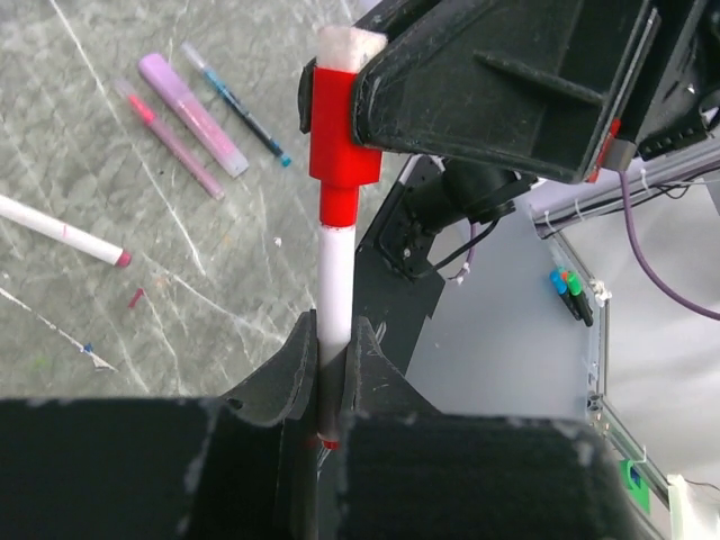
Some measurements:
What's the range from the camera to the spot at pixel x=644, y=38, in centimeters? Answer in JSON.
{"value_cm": 11.5}

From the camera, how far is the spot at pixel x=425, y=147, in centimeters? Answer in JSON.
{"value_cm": 9.4}

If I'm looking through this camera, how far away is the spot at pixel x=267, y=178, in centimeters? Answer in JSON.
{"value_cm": 42.4}

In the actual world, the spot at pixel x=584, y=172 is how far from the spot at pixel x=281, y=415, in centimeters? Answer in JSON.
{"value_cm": 10.7}

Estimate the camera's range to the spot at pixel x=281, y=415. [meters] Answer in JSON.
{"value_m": 0.067}

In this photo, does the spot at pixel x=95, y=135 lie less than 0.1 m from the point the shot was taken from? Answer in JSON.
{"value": false}

